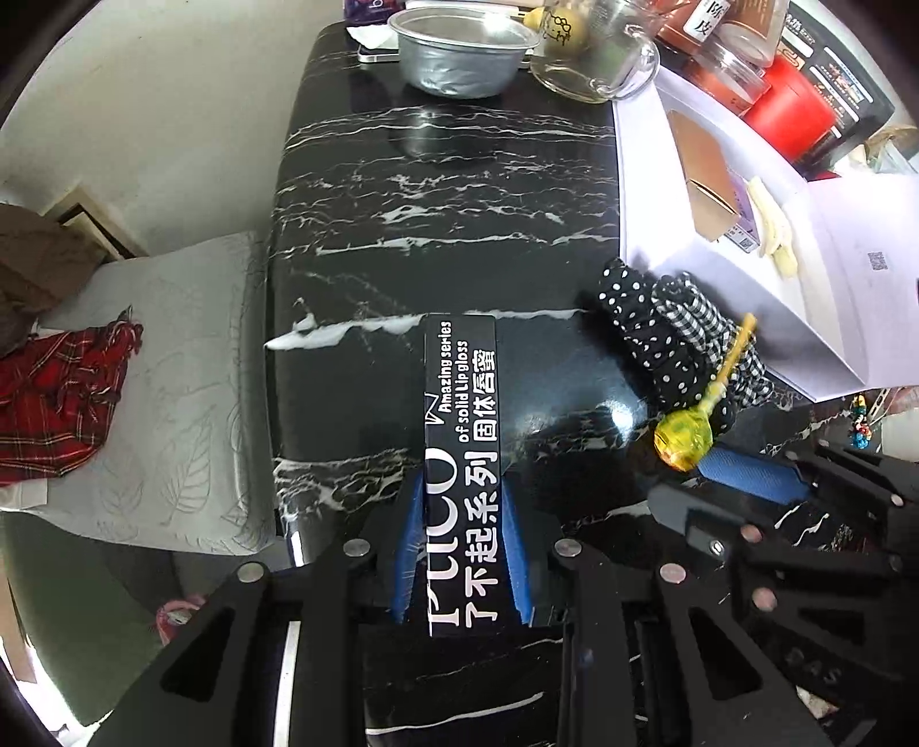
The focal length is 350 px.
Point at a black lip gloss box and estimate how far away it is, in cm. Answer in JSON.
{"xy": [461, 460], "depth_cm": 11.5}
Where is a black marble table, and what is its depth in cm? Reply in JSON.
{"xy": [431, 201], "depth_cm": 15.7}
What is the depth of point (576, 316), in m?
0.154
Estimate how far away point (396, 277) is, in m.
0.146
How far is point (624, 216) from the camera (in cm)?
17.0
